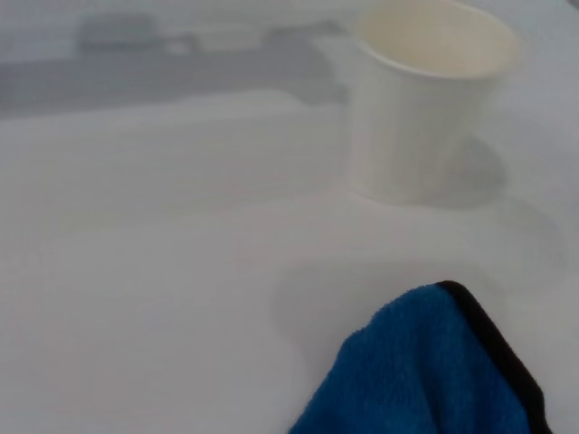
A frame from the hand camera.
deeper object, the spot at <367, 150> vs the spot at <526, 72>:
spot at <526, 72>
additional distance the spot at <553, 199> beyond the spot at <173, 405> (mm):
93
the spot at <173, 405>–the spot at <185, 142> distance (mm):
155
